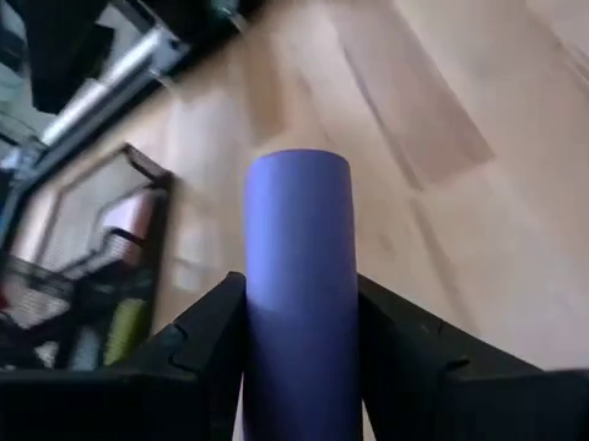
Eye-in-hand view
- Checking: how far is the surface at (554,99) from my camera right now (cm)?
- 17.7 centimetres
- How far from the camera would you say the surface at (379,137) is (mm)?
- 224 millimetres
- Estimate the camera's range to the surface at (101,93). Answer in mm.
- 552 millimetres
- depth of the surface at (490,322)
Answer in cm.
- 14.9 centimetres
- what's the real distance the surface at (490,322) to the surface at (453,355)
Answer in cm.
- 9.8 centimetres
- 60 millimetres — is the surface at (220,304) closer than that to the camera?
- no
